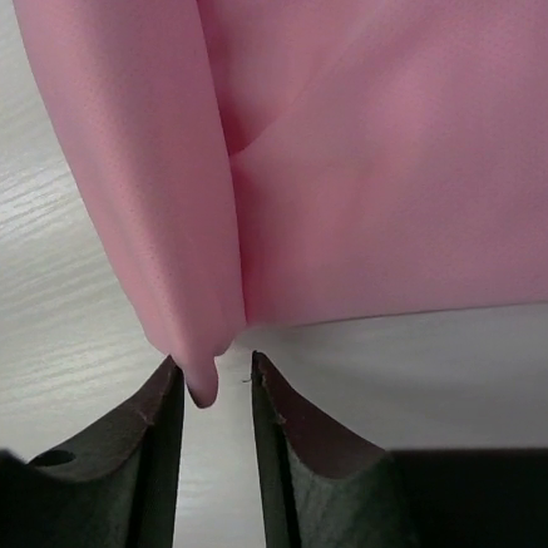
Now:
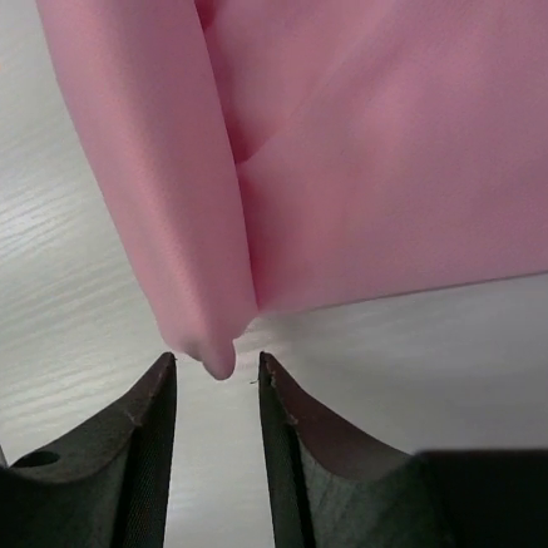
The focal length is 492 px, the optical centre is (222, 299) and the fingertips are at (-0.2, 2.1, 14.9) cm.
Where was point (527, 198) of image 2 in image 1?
out of view
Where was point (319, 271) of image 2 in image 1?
[317, 279]
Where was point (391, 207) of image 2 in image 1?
[406, 211]
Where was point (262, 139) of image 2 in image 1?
[262, 124]
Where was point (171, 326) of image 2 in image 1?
[155, 336]
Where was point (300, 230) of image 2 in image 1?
[299, 232]
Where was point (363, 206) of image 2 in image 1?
[372, 208]
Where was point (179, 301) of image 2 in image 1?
[161, 310]
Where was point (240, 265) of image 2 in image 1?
[228, 270]
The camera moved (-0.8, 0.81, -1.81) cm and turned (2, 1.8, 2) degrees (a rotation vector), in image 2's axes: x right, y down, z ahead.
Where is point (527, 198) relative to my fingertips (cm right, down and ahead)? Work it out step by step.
Match in image 1: out of view, so can't triangulate
Depth by eye ≈ 13.6 cm
Right of the camera = (x - centre x) × depth / focal length = (527 - 222) × 13.6 / 492 = 8.4 cm
Down from the camera = (y - centre y) × depth / focal length = (198 - 299) × 13.6 / 492 = -2.8 cm
Offset = (right, down, depth) - fingertips = (8.4, -2.8, 13.6) - (-0.2, 2.1, 14.9) = (8.6, -4.9, -1.3) cm
Between the fingers? no
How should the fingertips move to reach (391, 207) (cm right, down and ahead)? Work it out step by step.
Match in image 1: (406, 211)
Lens distortion: small
Without the rotation = (406, 211) rotated by (-2, -1.8, -2) degrees = (385, 224)
Disparity in y = 224 - 207 = 17 px
Pixels from centre = 224 - 299 = -75 px
Depth = (focal length × move down - pixels from centre × move ahead) / disparity = (492 × 0.81 - (-75) × (-1.81)) / 17 = (398.52 - 135.75) / 17 = 262.77 / 17 = 15.5 cm
Right of the camera = (x - centre x) × depth / focal length = (391 - 222) × 15.5 / 492 = 5.3 cm
Down from the camera = (y - centre y) × depth / focal length = (207 - 299) × 15.5 / 492 = -2.9 cm
Offset = (right, down, depth) - fingertips = (5.3, -2.9, 15.5) - (-0.2, 2.1, 14.9) = (5.5, -5.0, 0.6) cm
Between the fingers? no
